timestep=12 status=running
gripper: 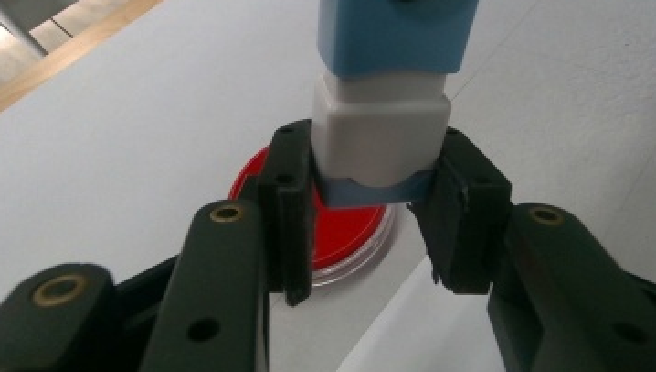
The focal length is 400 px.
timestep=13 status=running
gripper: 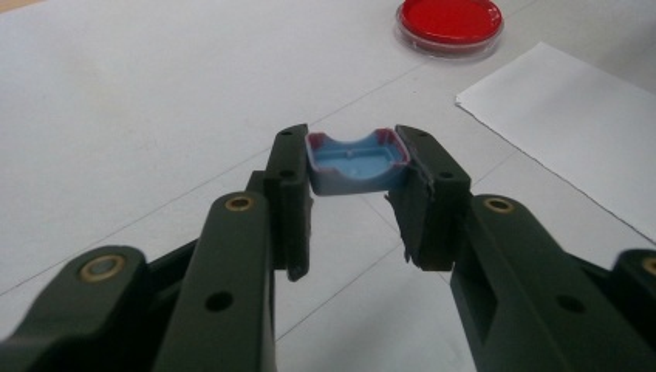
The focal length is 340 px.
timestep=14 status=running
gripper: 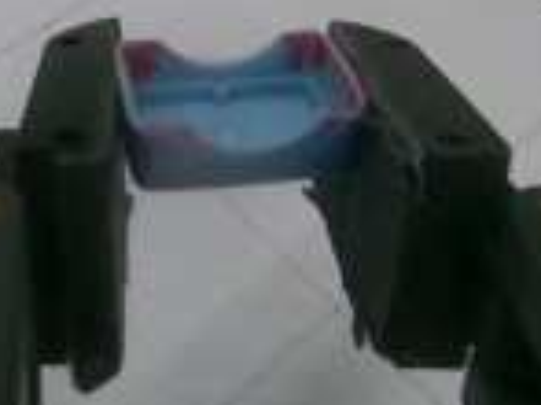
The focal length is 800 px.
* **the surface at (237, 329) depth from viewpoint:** 0.145 m
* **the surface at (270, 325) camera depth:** 0.146 m
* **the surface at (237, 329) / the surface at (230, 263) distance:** 0.013 m
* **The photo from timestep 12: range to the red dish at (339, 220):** 0.170 m
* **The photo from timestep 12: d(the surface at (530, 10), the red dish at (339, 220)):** 0.189 m
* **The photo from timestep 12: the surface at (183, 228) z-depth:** 0.206 m
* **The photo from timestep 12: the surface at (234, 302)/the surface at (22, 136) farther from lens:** the surface at (22, 136)
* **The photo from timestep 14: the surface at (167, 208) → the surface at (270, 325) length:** 0.031 m
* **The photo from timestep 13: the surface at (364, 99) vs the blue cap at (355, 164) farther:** the surface at (364, 99)
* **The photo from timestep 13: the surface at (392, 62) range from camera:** 0.245 m
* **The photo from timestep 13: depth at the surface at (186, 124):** 0.213 m
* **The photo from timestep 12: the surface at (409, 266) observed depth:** 0.165 m
